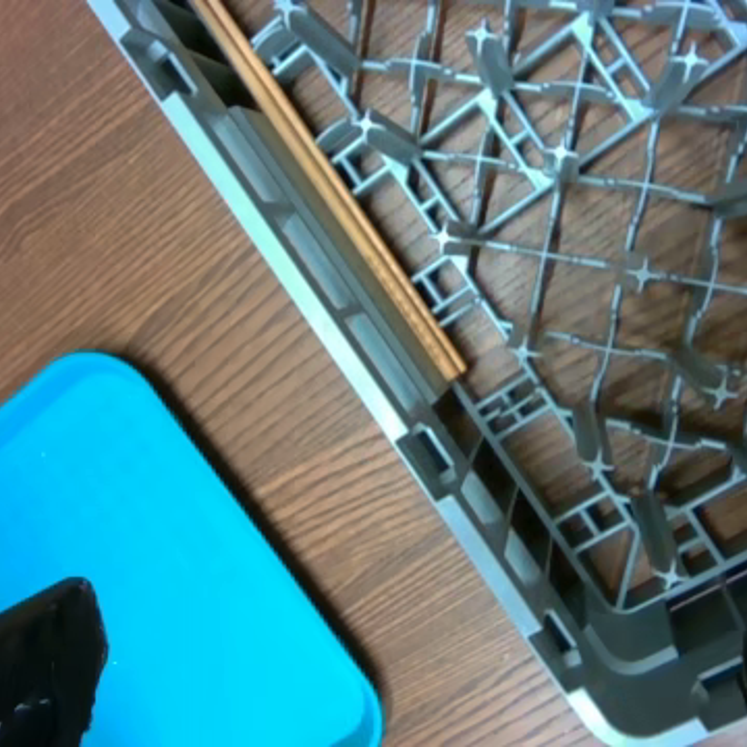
L/R of the grey dish rack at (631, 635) w.r.t. gripper: Right
in-hand camera vertical offset from the gripper axis to the grey dish rack: 17.9 cm down
fingertip plane to the grey dish rack: 17.0 cm
